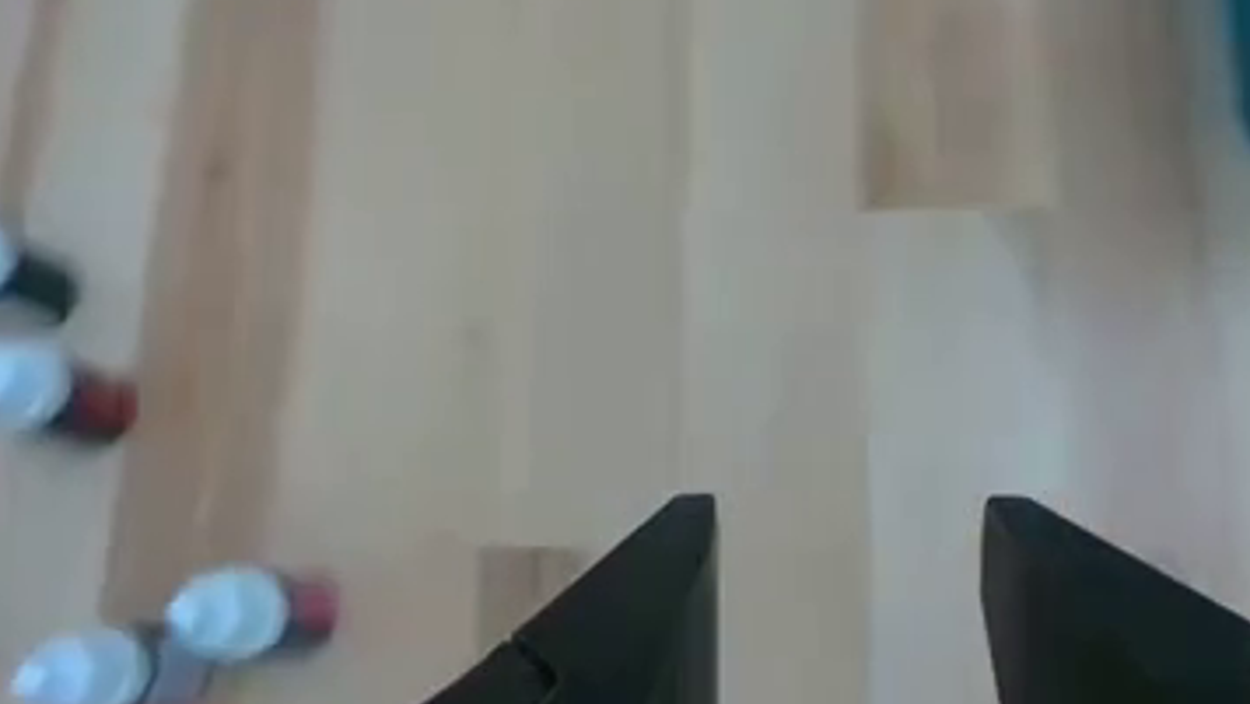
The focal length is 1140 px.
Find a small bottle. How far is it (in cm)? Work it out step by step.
Location: (253, 614)
Edges: (252, 569), (252, 660)
Size in pixels = 660 - 569 = 91 px
True size ≈ 1.8 cm
Distance from the camera = focal length × true size / size in pixels = 1140 × 1.8 / 91 = 22.5 cm
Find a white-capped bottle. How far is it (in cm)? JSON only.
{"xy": [103, 674], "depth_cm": 22.1}
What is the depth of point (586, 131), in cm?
28.3
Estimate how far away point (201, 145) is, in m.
0.290
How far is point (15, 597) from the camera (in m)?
0.264
